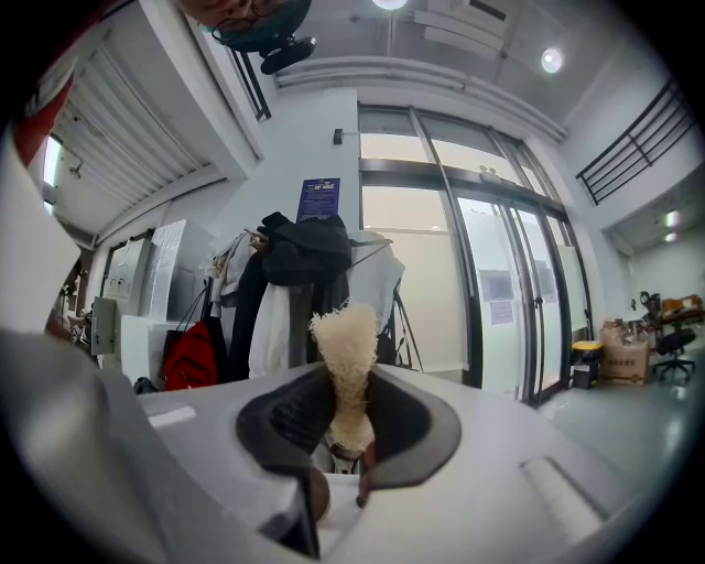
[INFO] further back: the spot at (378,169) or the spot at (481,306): The spot at (378,169).
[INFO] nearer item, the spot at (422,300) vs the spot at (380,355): The spot at (380,355).
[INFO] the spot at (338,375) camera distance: 0.09 metres.
